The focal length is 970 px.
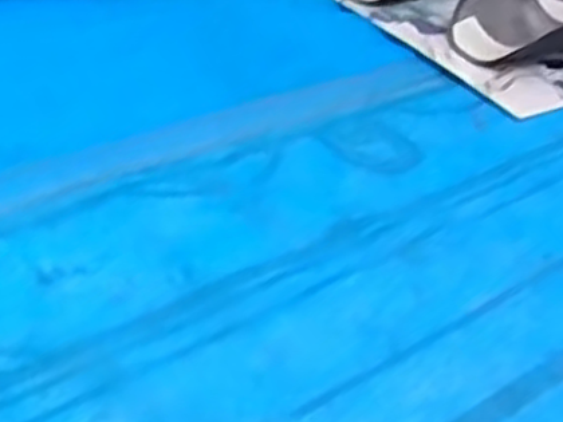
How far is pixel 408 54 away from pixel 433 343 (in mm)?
384

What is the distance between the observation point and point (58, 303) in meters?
0.529

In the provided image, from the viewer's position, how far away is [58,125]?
2.214 ft

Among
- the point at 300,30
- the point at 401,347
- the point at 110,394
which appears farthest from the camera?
the point at 300,30

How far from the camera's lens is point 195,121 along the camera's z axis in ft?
2.266

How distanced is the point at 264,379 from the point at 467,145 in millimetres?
303

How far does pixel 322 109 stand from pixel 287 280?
22.1 centimetres

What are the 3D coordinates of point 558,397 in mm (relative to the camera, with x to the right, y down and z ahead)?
(144, 97, 508)

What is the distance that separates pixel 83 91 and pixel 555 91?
40.0 cm

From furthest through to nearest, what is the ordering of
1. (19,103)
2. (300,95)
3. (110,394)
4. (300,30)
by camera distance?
(300,30) → (300,95) → (19,103) → (110,394)

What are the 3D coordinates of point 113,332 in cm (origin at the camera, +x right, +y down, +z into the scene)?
(-8.9, 6.5, 51.6)

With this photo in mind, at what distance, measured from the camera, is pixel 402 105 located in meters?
0.772

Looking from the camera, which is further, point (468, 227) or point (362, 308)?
point (468, 227)

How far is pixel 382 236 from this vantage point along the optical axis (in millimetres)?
610

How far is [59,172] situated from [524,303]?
30.4 centimetres

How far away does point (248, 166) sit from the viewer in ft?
2.151

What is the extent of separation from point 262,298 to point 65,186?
0.158 m

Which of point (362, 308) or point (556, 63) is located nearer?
point (362, 308)

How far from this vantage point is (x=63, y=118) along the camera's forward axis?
2.234 ft

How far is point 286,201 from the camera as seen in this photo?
62.6 centimetres

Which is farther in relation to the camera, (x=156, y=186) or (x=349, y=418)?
(x=156, y=186)

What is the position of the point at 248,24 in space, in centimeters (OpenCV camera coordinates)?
(-2.9, -16.5, 86.3)

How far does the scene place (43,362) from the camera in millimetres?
493
